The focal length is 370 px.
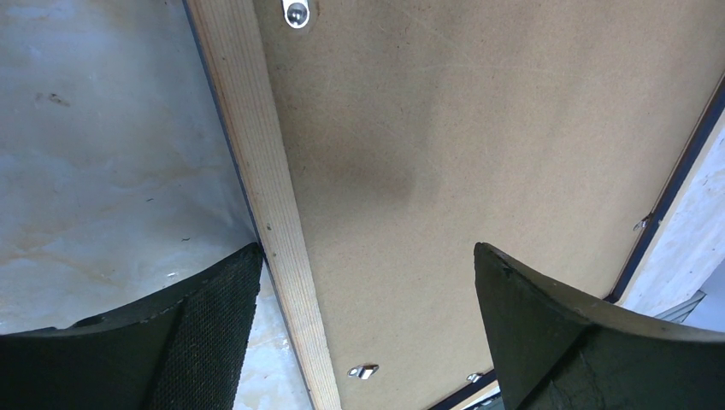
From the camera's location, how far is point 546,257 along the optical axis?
270mm

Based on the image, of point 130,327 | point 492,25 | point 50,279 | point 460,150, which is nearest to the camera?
point 130,327

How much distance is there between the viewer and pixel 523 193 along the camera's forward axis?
0.695 feet

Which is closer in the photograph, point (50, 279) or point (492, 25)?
point (50, 279)

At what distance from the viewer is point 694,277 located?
0.595 metres

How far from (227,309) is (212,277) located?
1.3 centimetres

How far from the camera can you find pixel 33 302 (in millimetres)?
121

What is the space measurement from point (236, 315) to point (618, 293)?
1.319ft

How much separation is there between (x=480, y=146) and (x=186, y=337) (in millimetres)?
143

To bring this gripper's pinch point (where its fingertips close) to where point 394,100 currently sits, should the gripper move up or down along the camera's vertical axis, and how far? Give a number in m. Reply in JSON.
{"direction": "up", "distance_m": 0.059}

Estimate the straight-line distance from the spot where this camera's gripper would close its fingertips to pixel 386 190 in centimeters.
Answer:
2.9

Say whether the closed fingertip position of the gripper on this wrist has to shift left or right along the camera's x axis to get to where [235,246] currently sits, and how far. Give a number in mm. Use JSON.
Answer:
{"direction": "left", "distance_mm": 53}

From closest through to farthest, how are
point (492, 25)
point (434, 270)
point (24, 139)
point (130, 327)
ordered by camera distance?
point (130, 327) < point (24, 139) < point (492, 25) < point (434, 270)

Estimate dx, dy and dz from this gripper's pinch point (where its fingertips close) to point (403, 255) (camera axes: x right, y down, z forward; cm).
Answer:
(1.8, 0.7, 4.1)

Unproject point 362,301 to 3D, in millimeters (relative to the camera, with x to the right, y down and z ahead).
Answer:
(-3, 51, 194)

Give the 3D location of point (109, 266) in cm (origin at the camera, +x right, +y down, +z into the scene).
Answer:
(-9.0, 2.1, 12.6)

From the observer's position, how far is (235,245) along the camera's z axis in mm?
147

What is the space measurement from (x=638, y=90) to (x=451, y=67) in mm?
144

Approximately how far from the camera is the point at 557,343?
0.275ft

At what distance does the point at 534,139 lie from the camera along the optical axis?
0.191 metres

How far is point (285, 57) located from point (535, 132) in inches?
5.32

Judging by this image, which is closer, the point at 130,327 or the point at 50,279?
the point at 130,327

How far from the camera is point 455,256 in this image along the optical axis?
8.38 inches

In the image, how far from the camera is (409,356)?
0.822 ft

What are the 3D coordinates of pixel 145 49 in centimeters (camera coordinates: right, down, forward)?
(-6.1, -4.3, 10.0)

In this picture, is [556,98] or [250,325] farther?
[556,98]

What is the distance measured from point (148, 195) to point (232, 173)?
0.090 feet
